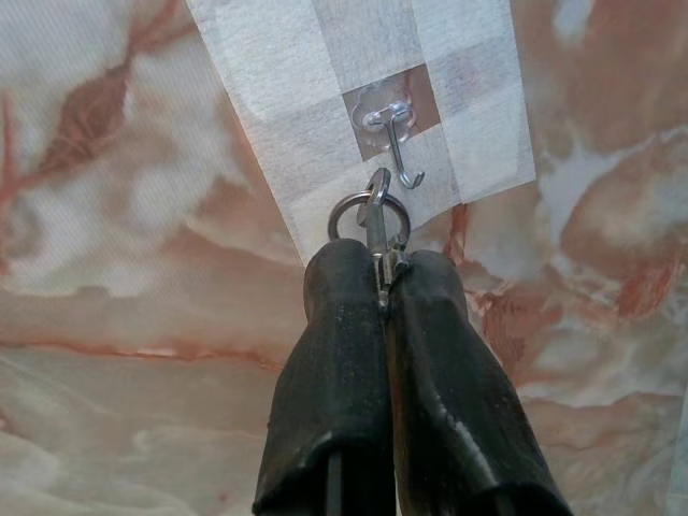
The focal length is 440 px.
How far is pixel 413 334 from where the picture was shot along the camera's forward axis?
70mm

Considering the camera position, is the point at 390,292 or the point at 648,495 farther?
the point at 648,495

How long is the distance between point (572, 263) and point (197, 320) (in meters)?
0.157

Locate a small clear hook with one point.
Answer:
(397, 139)

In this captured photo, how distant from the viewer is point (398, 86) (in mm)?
134

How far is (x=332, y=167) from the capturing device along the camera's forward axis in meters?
0.140

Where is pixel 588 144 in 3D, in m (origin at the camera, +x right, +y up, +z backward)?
(0.089, 0.044, -0.165)

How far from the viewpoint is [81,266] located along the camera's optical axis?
0.135 metres

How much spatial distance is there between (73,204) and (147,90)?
41 millimetres

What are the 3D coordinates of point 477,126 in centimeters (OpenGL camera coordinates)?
(4.2, 4.6, -14.7)

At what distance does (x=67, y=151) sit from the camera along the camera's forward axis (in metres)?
0.119

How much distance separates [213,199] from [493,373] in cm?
10.2

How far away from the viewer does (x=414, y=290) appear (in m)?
0.084

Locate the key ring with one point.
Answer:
[368,213]

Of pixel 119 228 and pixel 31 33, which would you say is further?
pixel 119 228

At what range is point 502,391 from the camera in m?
0.063

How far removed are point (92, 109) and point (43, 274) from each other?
0.055 metres

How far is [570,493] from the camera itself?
288 millimetres
